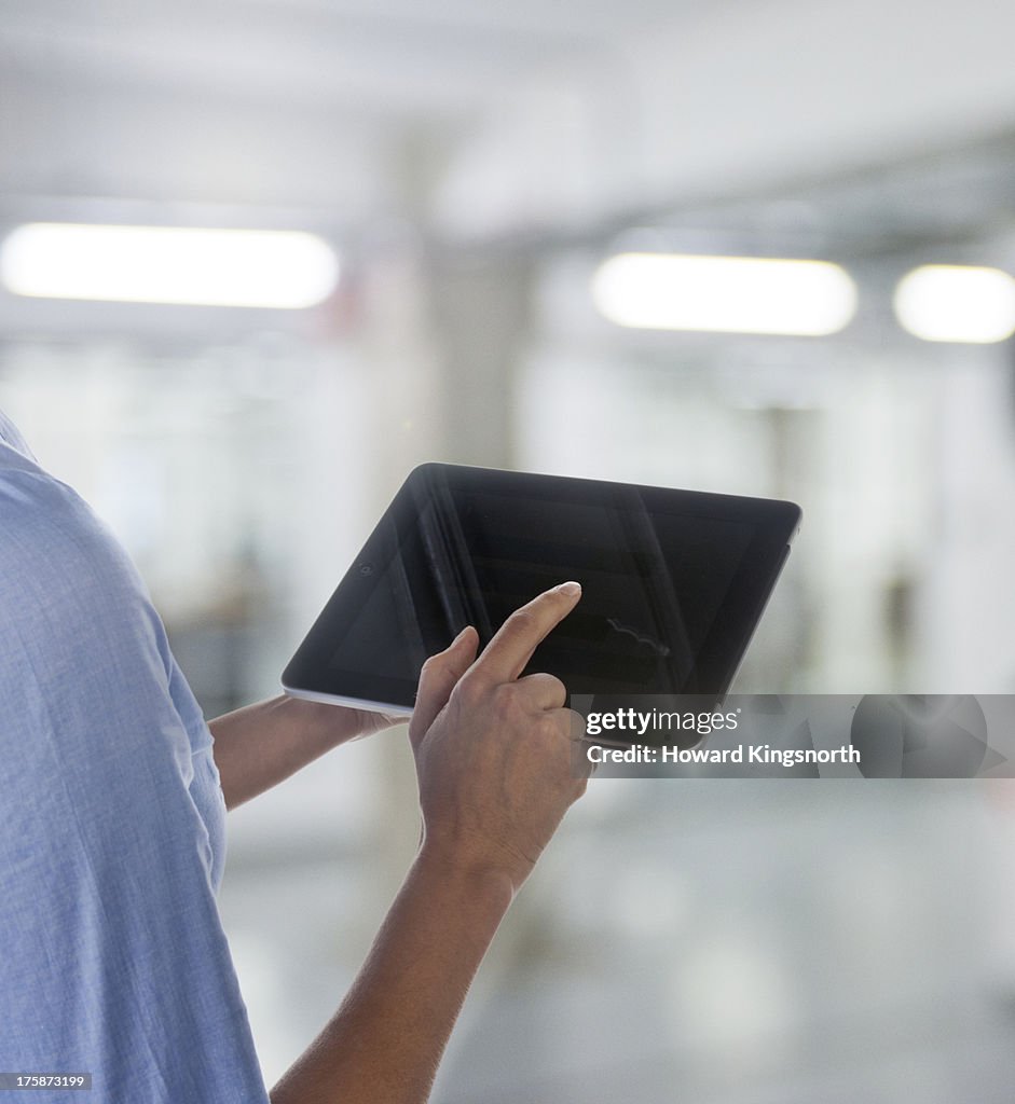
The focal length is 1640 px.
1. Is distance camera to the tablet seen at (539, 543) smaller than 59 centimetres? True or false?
false
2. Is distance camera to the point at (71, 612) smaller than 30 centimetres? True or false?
false
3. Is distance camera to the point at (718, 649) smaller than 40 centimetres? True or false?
false
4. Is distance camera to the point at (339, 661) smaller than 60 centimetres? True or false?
false
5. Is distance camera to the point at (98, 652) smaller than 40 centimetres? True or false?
false
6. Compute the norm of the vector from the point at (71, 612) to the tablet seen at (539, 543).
29.3 centimetres
